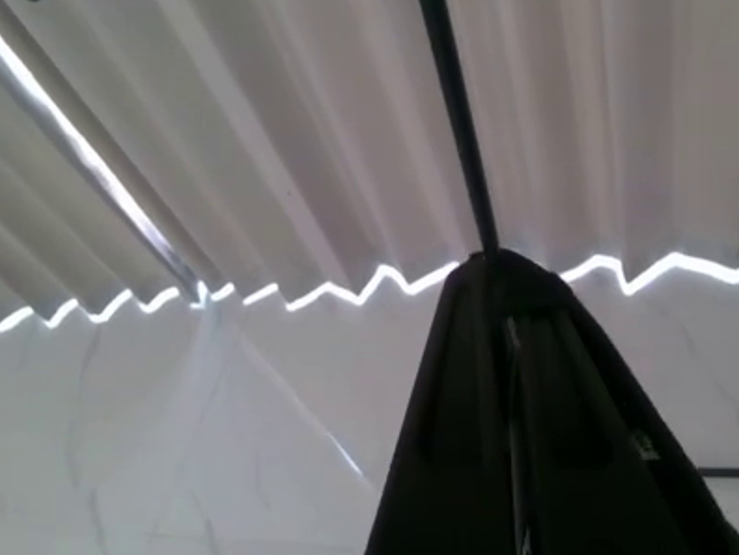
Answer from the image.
For this image, is point 254,320 less than 13 feet away from the camera? Answer yes or no.
Answer: Yes
For this image, is point 187,542 less than 7 feet away from the camera? Answer yes or no.
Answer: Yes
For this image, is point 249,494 less than 12 feet away from the camera? Answer yes or no.
Answer: Yes
